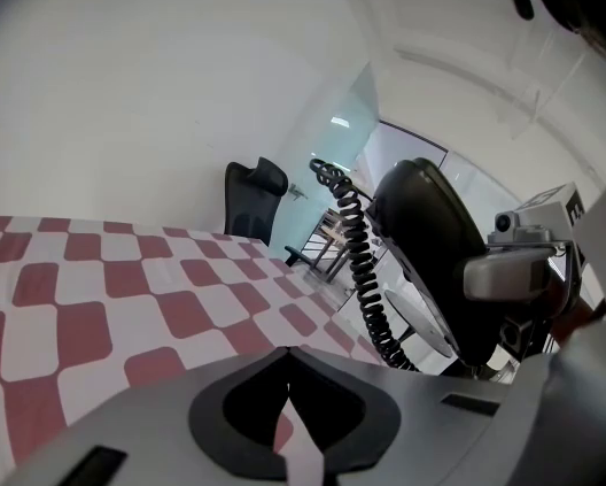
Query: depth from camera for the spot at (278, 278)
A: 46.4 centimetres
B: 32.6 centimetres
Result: A
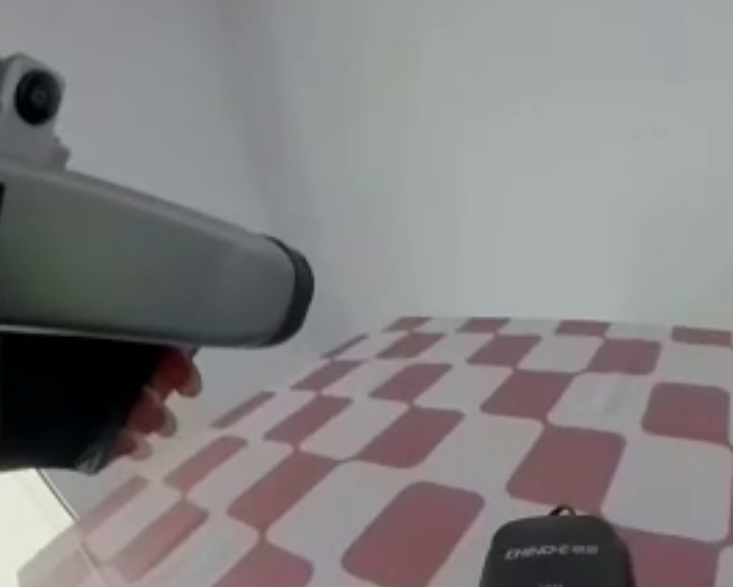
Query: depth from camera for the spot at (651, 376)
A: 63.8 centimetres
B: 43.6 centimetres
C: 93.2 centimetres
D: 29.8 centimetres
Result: D
